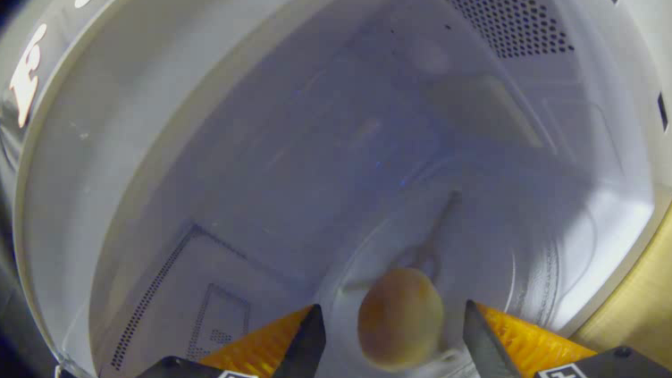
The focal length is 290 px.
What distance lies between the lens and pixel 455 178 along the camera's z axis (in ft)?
0.808

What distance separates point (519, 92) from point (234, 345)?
19.6cm

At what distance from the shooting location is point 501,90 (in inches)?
5.30

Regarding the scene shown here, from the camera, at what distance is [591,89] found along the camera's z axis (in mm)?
73

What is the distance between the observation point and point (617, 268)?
0.086m

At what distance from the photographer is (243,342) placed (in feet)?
0.328

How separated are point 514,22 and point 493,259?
0.155 metres

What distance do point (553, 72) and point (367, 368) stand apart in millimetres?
233

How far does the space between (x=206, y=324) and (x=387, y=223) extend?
0.687 feet

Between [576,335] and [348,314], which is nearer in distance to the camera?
[576,335]

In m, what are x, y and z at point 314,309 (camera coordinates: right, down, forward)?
(-0.014, 0.071, 0.137)

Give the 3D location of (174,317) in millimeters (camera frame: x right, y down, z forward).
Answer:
(-144, 119, 189)

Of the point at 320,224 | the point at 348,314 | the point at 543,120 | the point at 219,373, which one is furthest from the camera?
the point at 320,224

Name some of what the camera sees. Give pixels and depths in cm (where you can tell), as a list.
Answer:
- sugared donut [399, 317]
- glass turntable [498, 281]
- white microwave oven [605, 40]: 4.8 cm

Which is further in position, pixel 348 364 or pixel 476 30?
pixel 348 364

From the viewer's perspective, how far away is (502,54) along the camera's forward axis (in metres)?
0.105

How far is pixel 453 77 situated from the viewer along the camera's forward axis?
0.169 metres

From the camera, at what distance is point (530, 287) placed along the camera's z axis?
12.2cm
